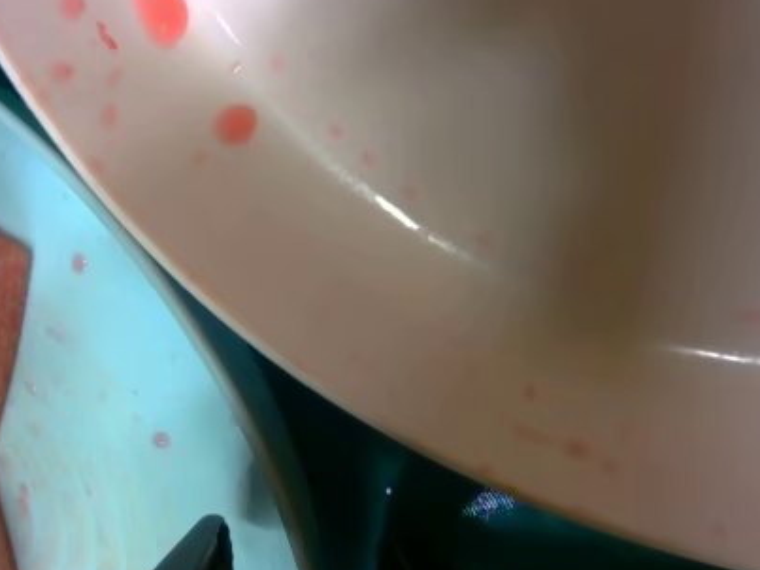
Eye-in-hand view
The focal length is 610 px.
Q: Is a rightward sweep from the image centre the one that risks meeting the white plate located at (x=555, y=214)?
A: yes
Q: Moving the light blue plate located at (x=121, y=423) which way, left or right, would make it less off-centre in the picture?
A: right
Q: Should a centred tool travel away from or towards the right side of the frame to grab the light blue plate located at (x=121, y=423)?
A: away from
